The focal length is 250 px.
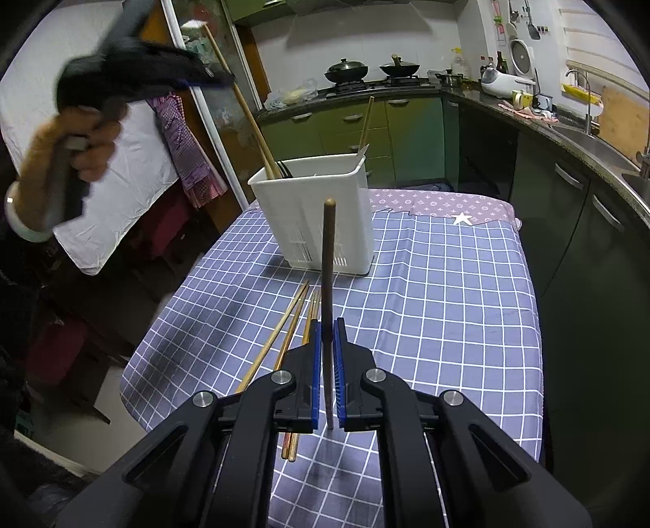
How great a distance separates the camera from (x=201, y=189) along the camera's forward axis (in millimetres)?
1279

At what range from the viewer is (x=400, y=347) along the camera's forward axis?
269mm

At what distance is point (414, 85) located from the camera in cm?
134.5

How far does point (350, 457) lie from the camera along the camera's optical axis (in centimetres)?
19.4

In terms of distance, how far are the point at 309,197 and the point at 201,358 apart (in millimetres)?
272

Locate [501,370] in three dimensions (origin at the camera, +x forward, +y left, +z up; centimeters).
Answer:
(20.9, -19.9, -11.4)

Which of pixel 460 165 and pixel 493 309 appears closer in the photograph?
pixel 493 309

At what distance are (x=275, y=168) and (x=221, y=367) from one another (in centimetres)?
28.8

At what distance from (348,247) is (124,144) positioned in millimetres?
1206

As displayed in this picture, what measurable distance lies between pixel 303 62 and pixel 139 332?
248.6 centimetres

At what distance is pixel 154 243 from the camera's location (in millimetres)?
1180

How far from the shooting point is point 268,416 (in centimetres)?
6.1

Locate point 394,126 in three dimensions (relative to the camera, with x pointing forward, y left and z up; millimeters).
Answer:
(1474, -493, 978)

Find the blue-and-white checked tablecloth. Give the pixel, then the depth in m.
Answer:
[447,308], 0.286 m

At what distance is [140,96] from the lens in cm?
17.1

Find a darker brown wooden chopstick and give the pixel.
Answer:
(328, 276)

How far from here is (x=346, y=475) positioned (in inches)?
7.10

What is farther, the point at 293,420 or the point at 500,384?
the point at 500,384
